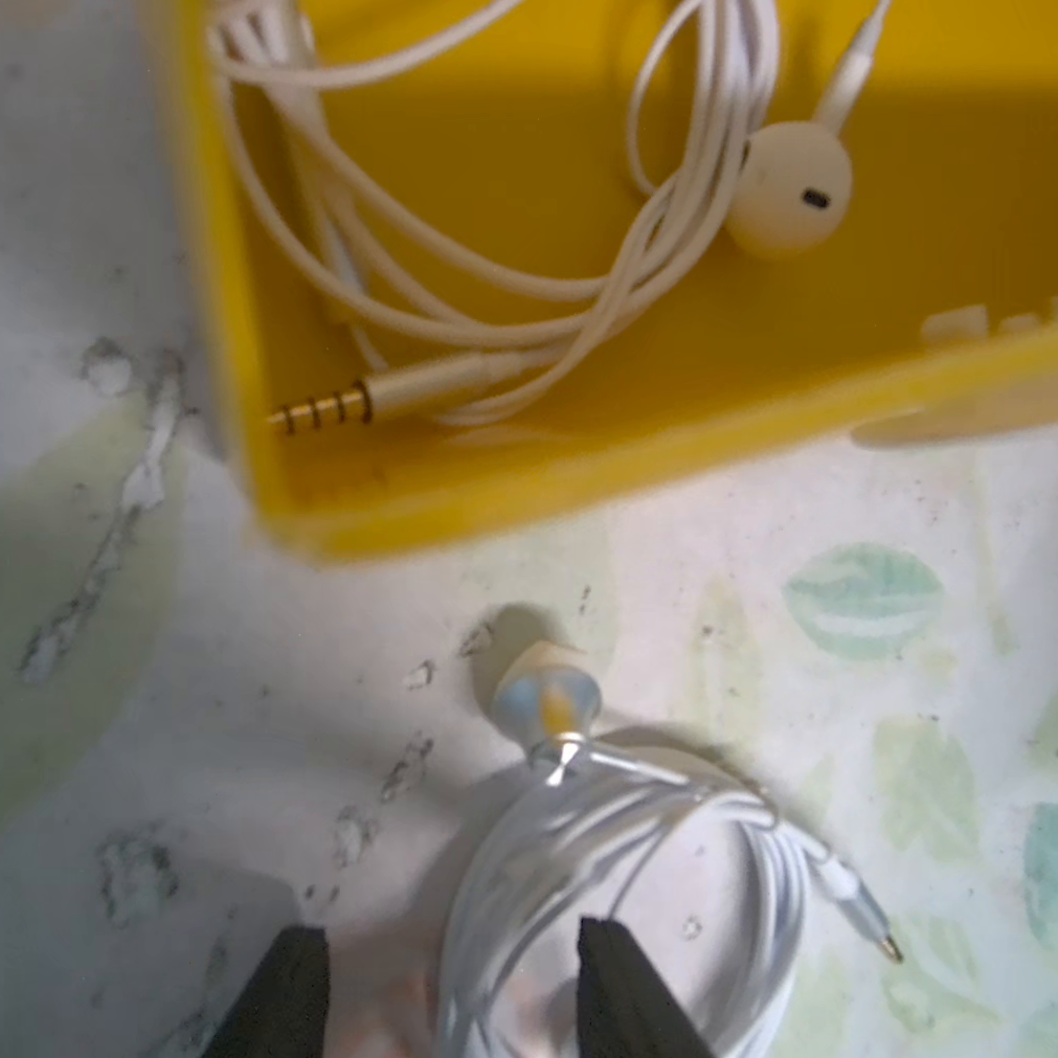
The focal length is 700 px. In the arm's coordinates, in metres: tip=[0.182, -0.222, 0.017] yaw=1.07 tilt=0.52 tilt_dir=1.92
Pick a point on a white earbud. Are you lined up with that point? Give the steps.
White earbud: pixel (790, 200)
Spot straight below the gripper: (433, 904)
Error right in the picture ~ 0.044 m
Error up in the picture ~ 0.091 m
Picture right, in the arm's axes = (cos(yaw), sin(yaw)) = (cos(1.07), sin(1.07)) = (0.480, 0.877)
Picture up, in the arm's axes = (-sin(yaw), cos(yaw)) = (-0.877, 0.480)
Move = error right * picture right + error up * picture up = 0.044 * (0.480, 0.877) + 0.091 * (-0.877, 0.480) = (-0.059, 0.082) m
Target = tip + move = (0.182, -0.222) + (-0.059, 0.082) = (0.123, -0.140) m
Length of the move = sqrt((-0.059)**2 + 0.082**2) = 0.101 m
Lined up (within 0.02 m)? 0.101 >= 0.02, so no
